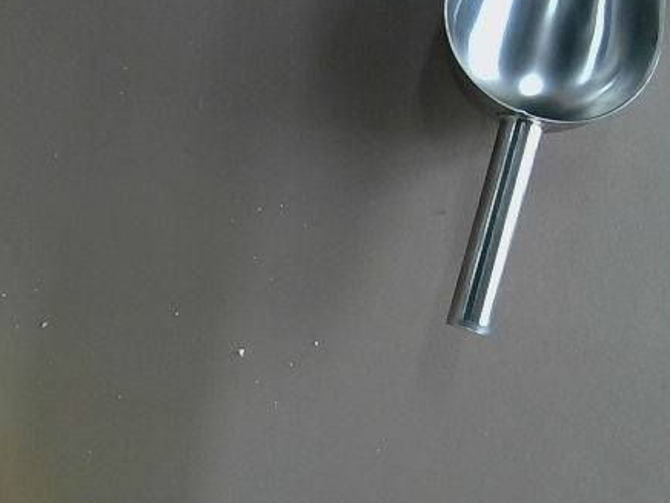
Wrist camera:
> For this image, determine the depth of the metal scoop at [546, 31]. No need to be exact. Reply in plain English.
The camera's distance to the metal scoop at [546, 31] comes out to 327 mm.
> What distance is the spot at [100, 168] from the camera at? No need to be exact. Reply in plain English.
The camera sees the spot at [100, 168] at a depth of 347 mm.
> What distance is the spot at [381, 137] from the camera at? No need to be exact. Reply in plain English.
The spot at [381, 137] is at a depth of 352 mm.
